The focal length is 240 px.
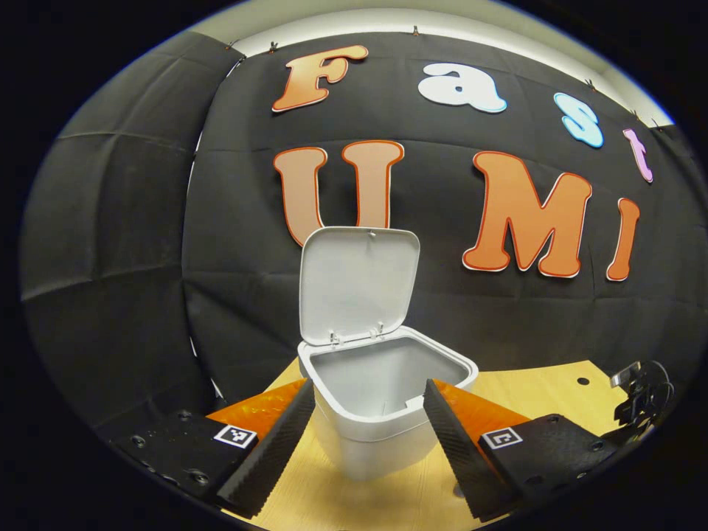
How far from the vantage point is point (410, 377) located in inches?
17.14

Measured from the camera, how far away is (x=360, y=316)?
40.1 cm

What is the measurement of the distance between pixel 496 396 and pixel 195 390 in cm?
96.8

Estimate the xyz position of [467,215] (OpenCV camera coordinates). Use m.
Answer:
(0.255, -0.131, 0.482)

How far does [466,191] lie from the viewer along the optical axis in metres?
0.468

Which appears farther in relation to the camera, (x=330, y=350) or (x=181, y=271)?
(x=181, y=271)

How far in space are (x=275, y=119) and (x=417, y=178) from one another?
456 millimetres

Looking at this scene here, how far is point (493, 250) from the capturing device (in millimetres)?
483

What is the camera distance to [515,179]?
16.60 inches

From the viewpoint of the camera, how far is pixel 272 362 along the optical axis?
0.729 m

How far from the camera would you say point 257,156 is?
1.833ft

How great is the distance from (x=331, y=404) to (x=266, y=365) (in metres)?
0.625

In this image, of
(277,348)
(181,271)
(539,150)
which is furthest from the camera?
(277,348)

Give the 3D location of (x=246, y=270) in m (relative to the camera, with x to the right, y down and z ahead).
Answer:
(-0.310, 0.014, 0.633)

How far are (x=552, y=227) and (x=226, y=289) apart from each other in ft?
2.996

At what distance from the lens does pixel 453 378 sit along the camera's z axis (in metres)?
0.322

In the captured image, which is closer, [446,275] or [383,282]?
[383,282]

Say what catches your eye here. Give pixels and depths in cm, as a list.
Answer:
- lid (356, 284): 37.6 cm
- bin (385, 391): 48.0 cm
